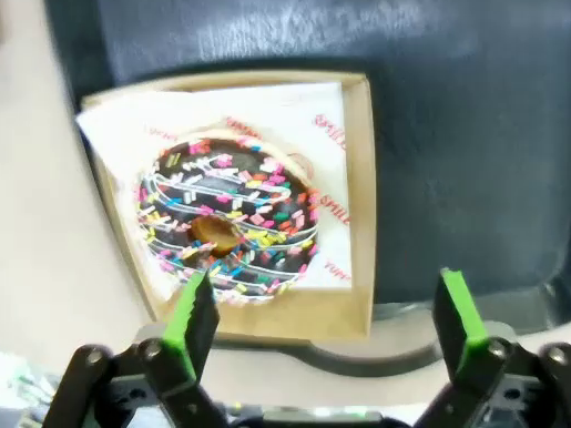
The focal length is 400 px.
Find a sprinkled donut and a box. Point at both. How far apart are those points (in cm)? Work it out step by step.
Sprinkled donut: at (228, 211), depth ≈ 17.8 cm
Box: at (302, 314), depth ≈ 21.8 cm
Gap across the image ≈ 7.0 cm
Depth gap = 21.8 - 17.8 = 4.0 cm
Straight-line distance = sqrt(gap across the image^2 + depth gap^2) = sqrt(7.0^2 + 4.0^2) = 8.1 cm
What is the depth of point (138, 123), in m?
0.17
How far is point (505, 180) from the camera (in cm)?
20.3
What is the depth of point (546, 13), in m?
0.17
